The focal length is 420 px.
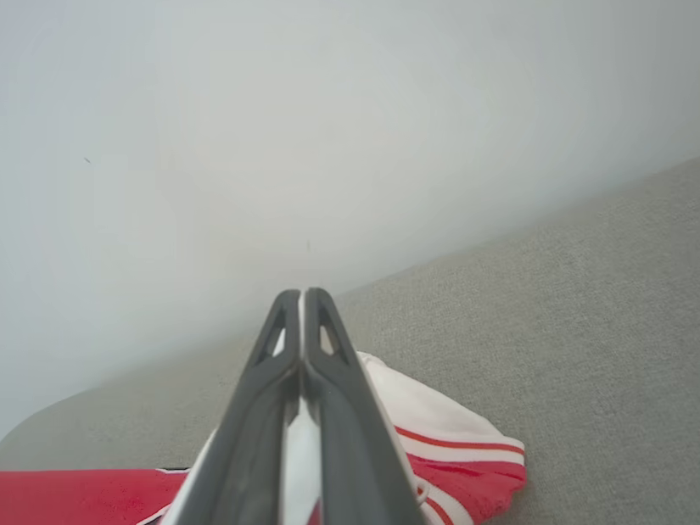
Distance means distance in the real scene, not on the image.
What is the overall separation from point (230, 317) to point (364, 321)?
31.4 centimetres

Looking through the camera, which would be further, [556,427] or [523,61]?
[523,61]

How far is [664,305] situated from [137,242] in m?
0.614

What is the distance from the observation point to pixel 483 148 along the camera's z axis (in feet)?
1.681

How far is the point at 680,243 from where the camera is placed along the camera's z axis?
321 mm

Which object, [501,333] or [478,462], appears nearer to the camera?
[478,462]

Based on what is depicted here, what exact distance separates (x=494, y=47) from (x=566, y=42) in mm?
73

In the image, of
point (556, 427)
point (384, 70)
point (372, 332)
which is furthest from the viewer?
point (384, 70)

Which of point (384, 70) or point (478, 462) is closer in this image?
point (478, 462)

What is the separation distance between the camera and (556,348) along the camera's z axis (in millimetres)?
290

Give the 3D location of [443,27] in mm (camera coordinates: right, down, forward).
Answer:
(97, -244, 453)

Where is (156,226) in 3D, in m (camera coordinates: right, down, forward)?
(-0.278, -0.052, 0.582)

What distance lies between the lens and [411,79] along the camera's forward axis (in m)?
0.480

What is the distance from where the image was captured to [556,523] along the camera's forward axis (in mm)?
206

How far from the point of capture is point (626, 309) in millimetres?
293

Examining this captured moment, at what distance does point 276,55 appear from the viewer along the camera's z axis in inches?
18.52

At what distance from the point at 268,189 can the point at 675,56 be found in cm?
47.2

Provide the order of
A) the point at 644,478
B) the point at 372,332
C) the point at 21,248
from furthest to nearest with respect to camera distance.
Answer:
the point at 21,248 > the point at 372,332 > the point at 644,478

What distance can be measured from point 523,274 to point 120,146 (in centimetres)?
50.3

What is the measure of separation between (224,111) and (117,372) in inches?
20.83

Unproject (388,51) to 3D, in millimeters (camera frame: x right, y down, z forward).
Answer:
(41, -228, 467)

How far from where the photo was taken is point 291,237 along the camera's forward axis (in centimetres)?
58.1

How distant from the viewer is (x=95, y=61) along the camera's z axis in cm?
47.8
